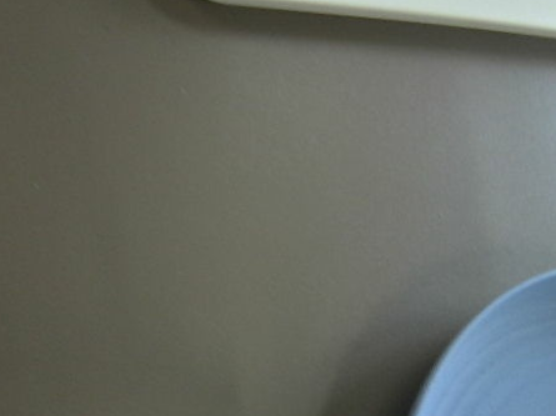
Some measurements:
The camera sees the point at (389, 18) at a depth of 27.9 cm.
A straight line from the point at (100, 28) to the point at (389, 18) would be 13.1 cm long.
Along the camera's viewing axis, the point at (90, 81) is 23.2 cm out.
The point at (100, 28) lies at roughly 23.9 cm from the camera.
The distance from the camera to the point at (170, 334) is 21.6 cm.
